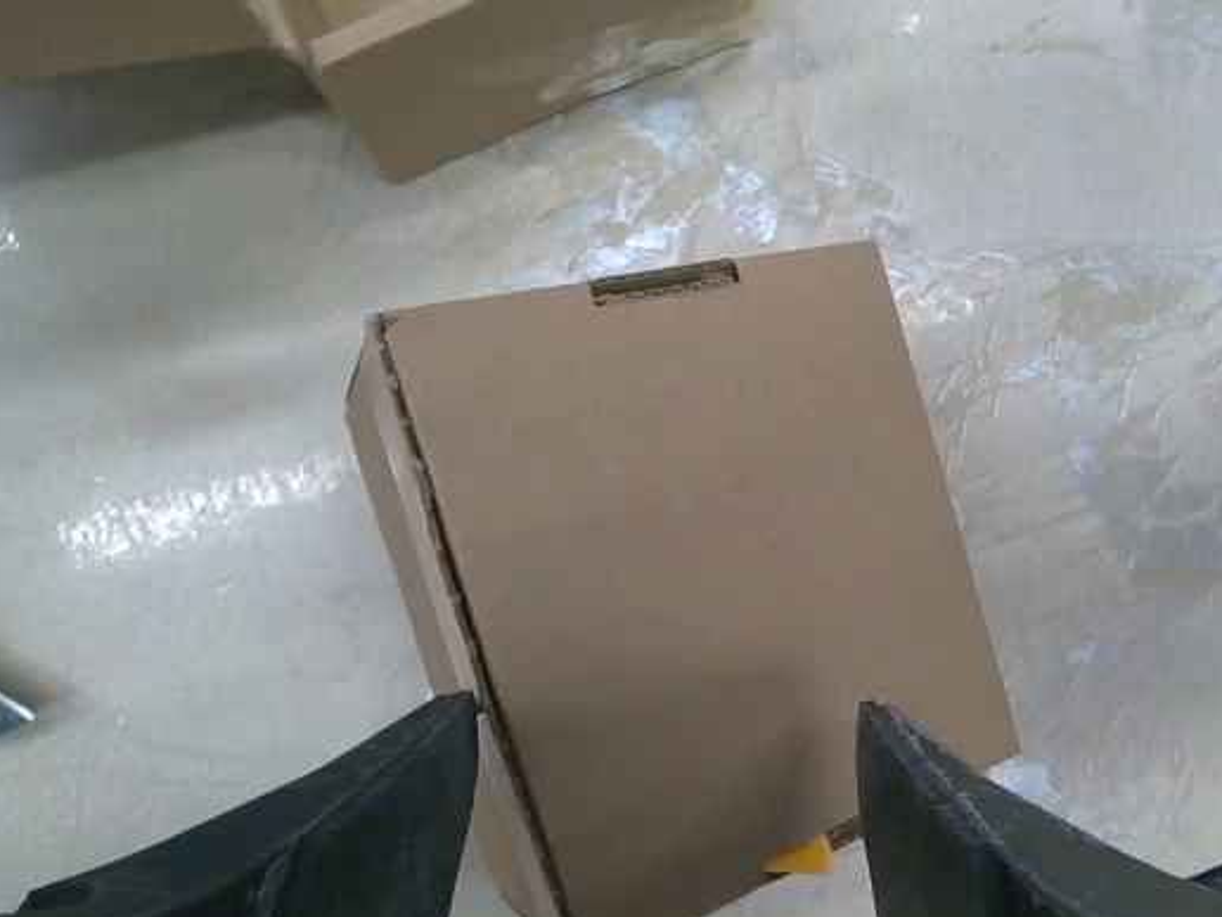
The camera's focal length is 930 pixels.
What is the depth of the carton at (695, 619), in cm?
15.8
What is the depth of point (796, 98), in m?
0.242
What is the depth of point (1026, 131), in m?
0.250
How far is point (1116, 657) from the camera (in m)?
0.255
